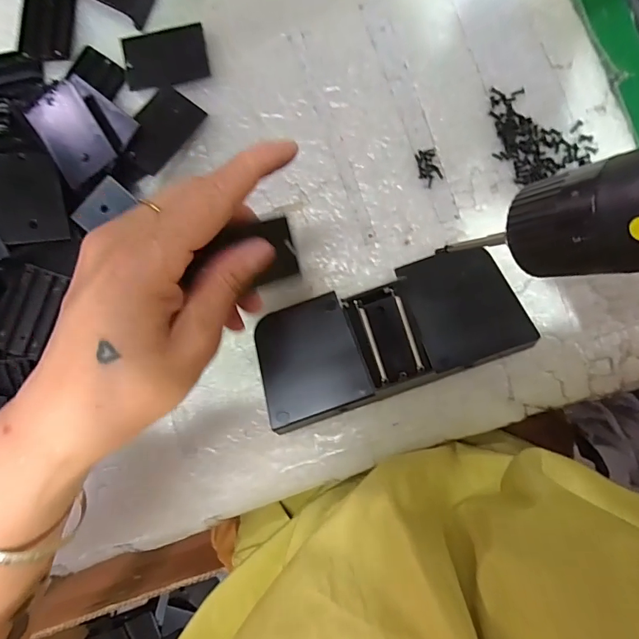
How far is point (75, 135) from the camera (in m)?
0.261
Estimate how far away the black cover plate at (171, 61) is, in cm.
28.5
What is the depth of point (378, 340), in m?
0.247
